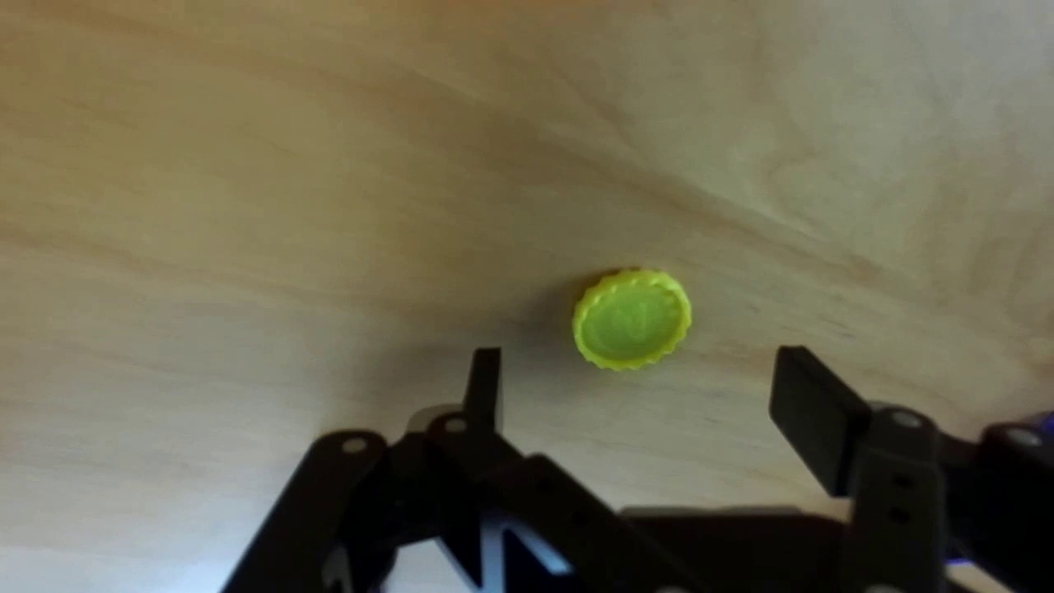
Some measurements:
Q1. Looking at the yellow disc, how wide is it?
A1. Maybe 3 centimetres.

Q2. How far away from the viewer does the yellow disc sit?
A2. I'd estimate 16 centimetres.

